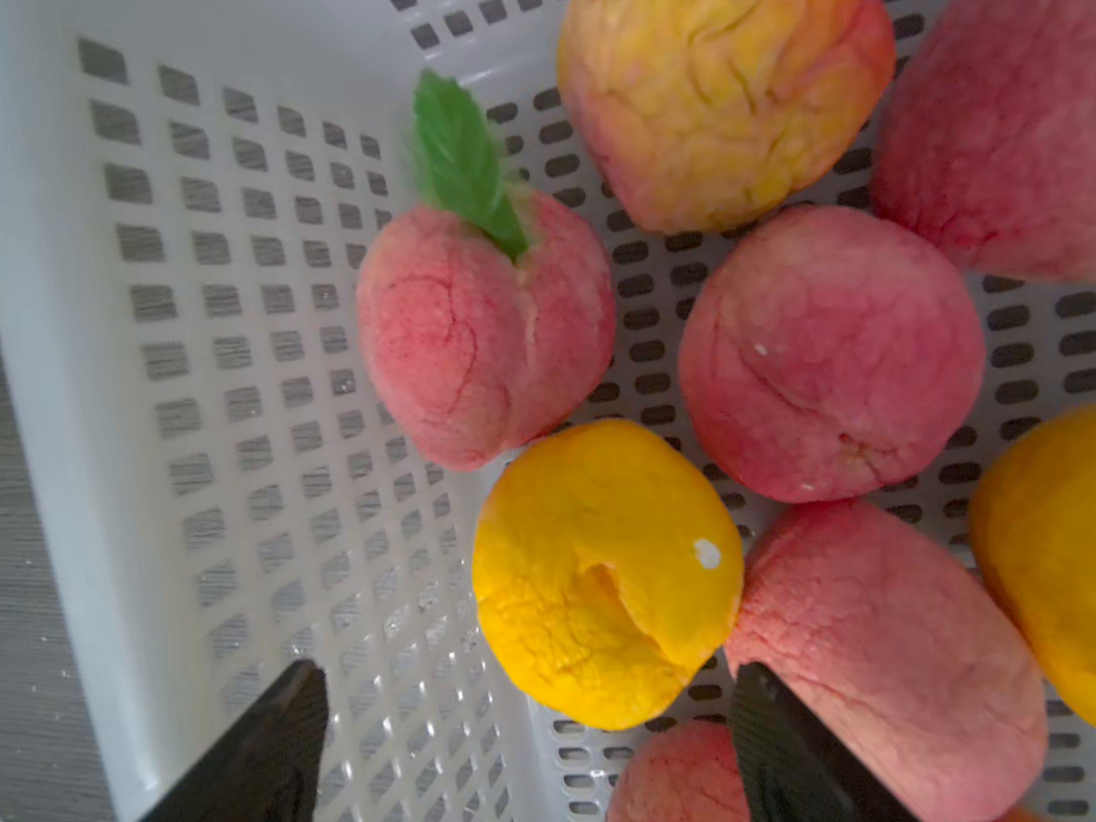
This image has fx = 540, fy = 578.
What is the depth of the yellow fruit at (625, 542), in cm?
12.4
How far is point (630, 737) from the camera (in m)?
0.18
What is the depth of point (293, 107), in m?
0.14
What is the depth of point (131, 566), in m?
0.10
